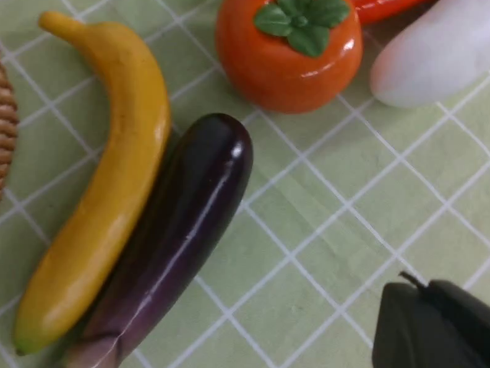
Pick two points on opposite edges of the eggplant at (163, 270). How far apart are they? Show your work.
Real size ~ 3.6 cm
Endpoints: (123, 249), (188, 284)
Size in pixels = sqrt((188 - 123)**2 + (284 - 249)**2) = 74 px
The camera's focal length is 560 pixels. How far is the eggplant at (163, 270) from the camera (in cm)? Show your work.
Depth = focal length * real size / size in pixels = 560 * 3.6 / 74 = 27.2 cm
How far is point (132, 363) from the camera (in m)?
0.28
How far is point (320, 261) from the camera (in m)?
0.32
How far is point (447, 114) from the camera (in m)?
0.38
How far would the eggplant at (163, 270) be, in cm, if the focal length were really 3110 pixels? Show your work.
Depth = focal length * real size / size in pixels = 3110 * 3.6 / 74 = 151.3 cm
